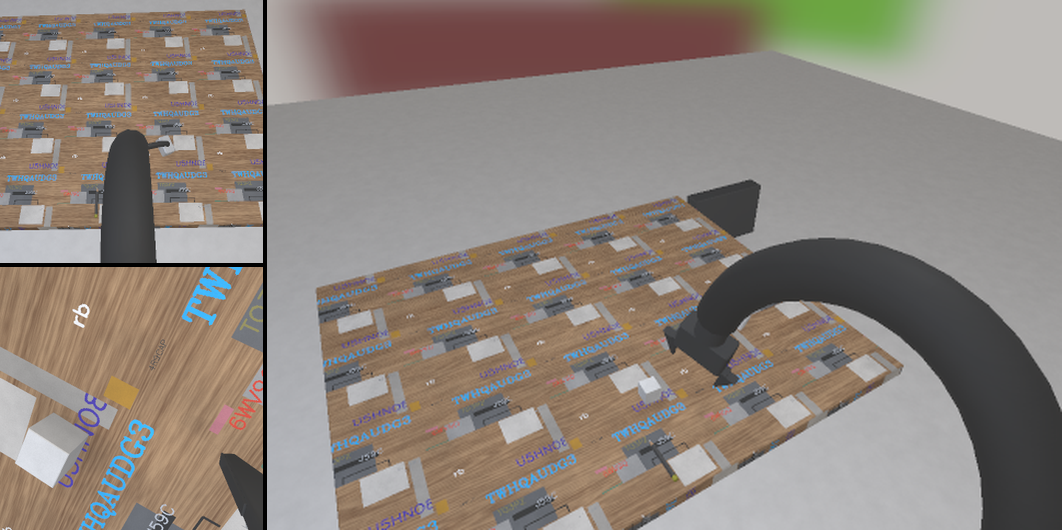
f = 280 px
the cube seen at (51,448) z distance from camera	18 cm
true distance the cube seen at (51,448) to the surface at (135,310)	10 cm
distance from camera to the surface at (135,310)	17 cm
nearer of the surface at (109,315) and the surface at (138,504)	The surface at (109,315)
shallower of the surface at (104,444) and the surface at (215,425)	The surface at (215,425)
